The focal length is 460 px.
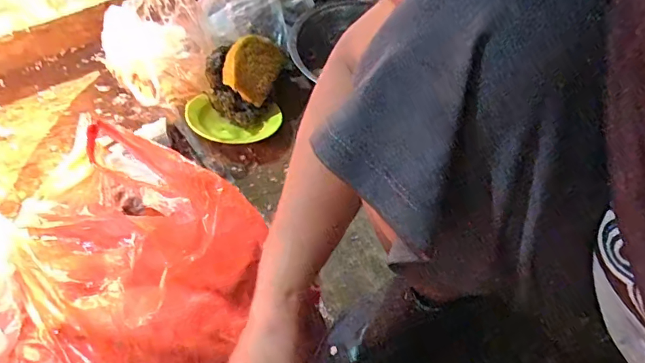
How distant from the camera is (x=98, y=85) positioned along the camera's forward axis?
78.4 cm

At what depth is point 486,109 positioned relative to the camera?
0.182 meters

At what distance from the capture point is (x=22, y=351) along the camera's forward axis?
1.506ft

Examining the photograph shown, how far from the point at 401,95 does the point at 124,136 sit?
347 millimetres

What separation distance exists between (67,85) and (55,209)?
0.353m

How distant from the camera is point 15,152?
0.698m

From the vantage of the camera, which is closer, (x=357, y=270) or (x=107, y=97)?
(x=357, y=270)

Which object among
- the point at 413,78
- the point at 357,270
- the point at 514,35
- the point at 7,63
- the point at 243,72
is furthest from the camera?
the point at 7,63

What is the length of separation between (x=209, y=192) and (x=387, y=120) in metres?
0.310

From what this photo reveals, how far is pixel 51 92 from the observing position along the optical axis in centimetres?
77.4

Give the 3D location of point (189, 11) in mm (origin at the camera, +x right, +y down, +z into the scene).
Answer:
(-193, -245, 676)

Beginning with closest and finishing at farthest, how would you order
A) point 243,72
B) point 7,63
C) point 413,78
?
point 413,78 → point 243,72 → point 7,63

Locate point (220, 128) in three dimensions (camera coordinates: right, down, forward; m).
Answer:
(-0.153, -0.080, 0.695)

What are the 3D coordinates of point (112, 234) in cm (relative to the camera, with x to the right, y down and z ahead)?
(-23.7, 5.9, 51.6)

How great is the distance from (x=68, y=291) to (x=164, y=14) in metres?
0.371

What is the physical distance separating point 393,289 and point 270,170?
270 mm

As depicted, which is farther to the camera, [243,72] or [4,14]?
[4,14]

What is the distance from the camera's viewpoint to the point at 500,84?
18.0 cm

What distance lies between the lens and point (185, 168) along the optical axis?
0.475 m

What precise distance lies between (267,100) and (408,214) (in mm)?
558

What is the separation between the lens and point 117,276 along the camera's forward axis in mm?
473

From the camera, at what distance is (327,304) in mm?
581

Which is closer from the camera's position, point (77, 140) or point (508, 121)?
point (508, 121)
